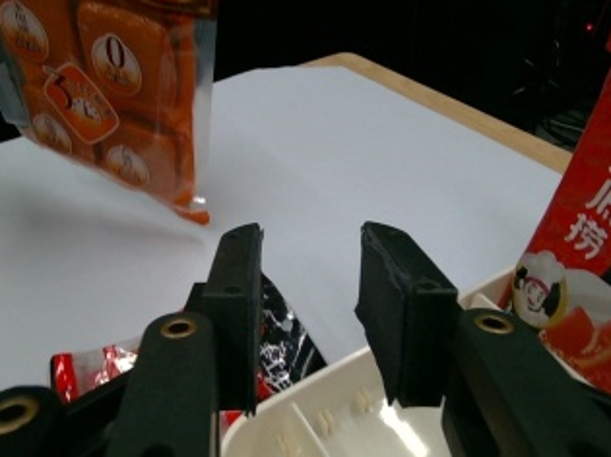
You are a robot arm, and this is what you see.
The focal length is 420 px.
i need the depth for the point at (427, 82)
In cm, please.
160.8 cm.
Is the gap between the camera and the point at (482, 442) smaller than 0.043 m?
No.
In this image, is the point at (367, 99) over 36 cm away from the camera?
Yes.
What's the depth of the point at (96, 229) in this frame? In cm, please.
36.2 cm.
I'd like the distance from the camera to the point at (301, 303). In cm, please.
30.7 cm.
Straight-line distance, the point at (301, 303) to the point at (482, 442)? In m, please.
0.243 m.
